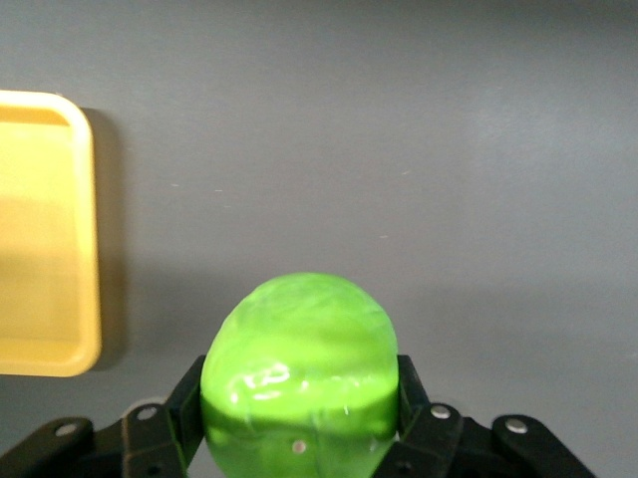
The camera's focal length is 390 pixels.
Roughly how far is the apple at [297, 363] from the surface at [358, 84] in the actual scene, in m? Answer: 0.305 m
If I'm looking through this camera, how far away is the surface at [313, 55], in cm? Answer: 35.5 cm
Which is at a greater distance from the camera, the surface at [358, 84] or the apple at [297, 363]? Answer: the surface at [358, 84]
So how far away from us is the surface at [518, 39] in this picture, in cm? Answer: 35.3 cm
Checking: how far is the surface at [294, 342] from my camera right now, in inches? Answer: 4.8 in
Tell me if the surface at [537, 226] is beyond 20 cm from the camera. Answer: yes
